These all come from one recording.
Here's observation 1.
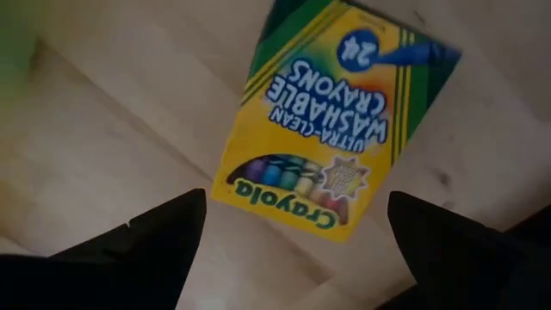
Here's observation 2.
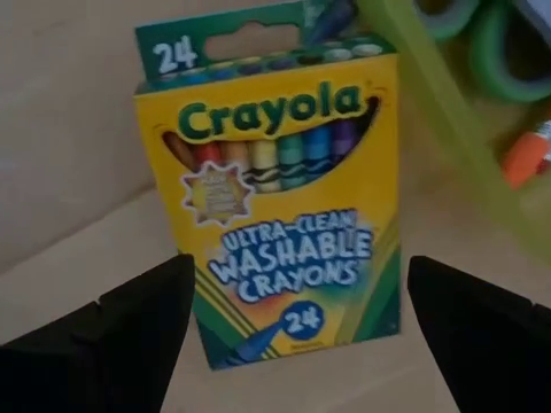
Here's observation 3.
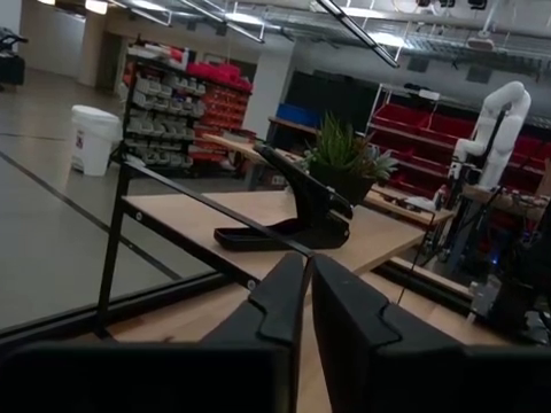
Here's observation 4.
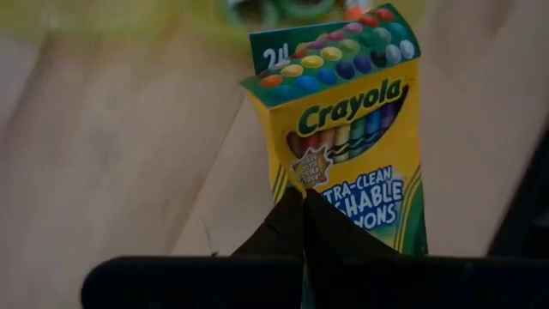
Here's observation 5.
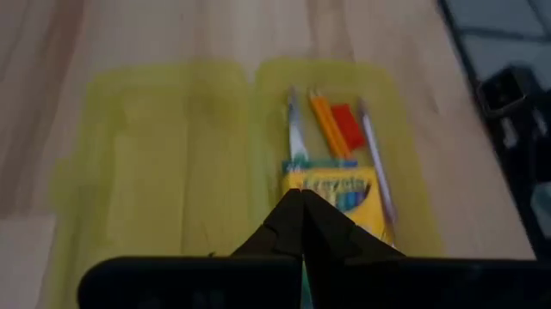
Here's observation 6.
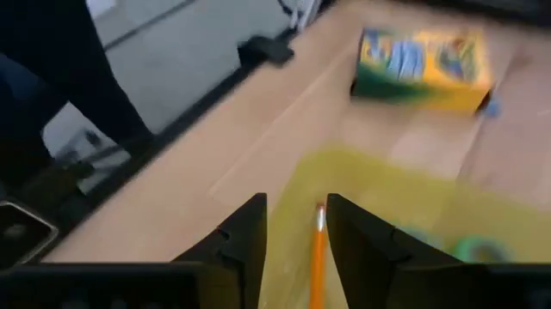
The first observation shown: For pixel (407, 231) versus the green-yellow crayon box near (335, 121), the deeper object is the green-yellow crayon box near (335, 121).
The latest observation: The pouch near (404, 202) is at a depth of 18.3cm.
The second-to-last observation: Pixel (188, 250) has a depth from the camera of 21.3cm.
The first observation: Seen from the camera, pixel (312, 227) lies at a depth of 13.0cm.
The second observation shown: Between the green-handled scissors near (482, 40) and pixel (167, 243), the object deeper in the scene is pixel (167, 243).
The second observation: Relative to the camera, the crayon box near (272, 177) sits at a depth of 10.8cm.
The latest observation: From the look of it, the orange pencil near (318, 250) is 16.6cm from the camera.
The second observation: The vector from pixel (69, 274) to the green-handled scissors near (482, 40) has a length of 16.4cm.
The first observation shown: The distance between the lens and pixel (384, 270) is 17.0cm.
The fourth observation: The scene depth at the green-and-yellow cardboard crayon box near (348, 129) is 11.1cm.
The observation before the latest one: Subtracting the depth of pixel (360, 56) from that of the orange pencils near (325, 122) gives -5.5cm.
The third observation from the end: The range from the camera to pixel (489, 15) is 19.5cm.
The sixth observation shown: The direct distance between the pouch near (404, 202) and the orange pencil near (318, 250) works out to 6.7cm.
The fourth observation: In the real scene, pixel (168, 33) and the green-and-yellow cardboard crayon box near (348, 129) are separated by 14.1cm, point to point.
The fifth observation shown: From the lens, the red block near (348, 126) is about 27.7cm away.
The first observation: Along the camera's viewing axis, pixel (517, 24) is 11.9cm out.
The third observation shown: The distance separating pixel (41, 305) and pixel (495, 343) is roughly 159.3cm.
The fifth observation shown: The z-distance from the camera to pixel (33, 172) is 21.4cm.
